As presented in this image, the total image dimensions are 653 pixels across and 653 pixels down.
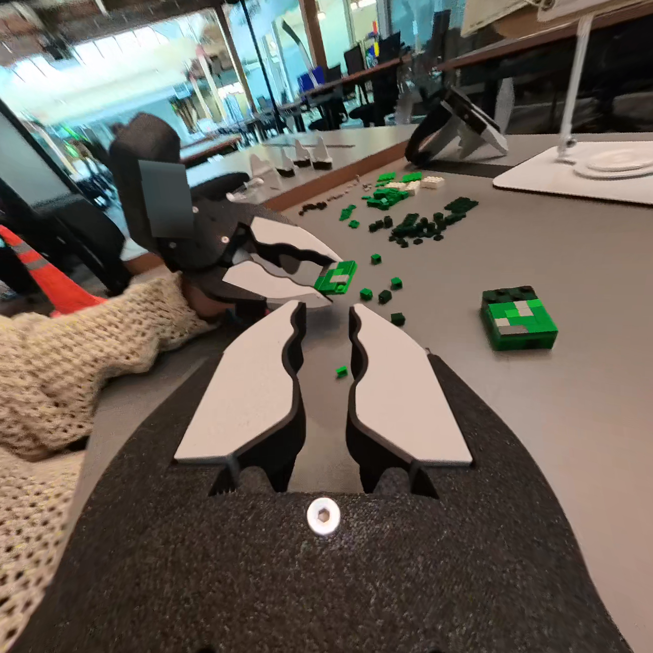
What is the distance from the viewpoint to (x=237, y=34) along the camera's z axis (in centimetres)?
490.3

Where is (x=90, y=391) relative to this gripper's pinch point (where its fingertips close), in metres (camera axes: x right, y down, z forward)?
(-0.224, 0.071, 0.116)

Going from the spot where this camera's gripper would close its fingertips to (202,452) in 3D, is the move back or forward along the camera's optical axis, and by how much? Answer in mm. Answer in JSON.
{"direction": "back", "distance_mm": 80}

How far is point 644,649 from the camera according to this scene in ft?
0.304

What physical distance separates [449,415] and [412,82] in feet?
17.589

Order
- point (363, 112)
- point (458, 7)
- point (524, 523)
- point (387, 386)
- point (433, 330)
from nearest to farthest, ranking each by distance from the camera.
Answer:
1. point (524, 523)
2. point (387, 386)
3. point (433, 330)
4. point (363, 112)
5. point (458, 7)

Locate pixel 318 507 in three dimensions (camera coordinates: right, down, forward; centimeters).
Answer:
(-0.2, 3.4, 5.1)

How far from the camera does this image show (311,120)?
14.506ft

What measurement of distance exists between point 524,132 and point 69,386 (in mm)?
3238

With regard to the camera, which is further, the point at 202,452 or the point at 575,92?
the point at 575,92

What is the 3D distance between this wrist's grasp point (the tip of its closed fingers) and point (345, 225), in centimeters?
31.6

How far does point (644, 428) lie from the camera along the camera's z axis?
137mm

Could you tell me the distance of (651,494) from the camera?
119mm

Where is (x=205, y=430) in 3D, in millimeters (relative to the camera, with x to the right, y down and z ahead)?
(-30, 26, 68)

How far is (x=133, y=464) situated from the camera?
0.061m

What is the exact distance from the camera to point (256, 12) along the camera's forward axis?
4950mm

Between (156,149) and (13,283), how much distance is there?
12.256ft

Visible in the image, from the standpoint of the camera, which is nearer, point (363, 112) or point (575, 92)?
point (575, 92)

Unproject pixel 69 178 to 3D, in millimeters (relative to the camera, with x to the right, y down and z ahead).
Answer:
(-610, -351, 651)

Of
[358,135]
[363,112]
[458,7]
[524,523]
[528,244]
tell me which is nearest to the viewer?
[524,523]

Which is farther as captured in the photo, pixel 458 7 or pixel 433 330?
pixel 458 7

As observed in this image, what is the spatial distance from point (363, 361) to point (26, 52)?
729.5cm

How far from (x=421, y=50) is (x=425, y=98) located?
5341 millimetres

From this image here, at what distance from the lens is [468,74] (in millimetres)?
1602

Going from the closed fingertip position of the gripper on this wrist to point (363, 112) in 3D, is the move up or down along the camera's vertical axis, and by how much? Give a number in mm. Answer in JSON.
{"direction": "up", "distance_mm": 2476}

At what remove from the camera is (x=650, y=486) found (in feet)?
0.397

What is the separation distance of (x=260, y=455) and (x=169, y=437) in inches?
0.89
